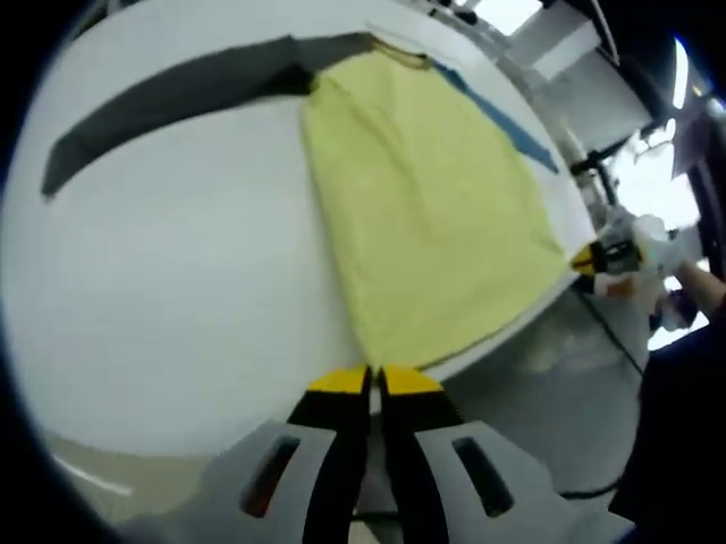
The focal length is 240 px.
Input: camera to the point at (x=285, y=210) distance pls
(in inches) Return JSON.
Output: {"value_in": 5.7}
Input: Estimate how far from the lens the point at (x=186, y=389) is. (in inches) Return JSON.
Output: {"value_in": 3.6}
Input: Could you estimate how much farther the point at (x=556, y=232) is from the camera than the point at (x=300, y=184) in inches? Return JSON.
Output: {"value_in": 7.2}
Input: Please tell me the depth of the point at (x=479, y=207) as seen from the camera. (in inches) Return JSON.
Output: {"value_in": 9.0}
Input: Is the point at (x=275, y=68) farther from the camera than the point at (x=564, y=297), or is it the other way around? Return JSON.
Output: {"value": "point at (x=564, y=297)"}
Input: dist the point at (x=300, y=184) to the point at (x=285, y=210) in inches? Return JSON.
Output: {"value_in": 0.9}
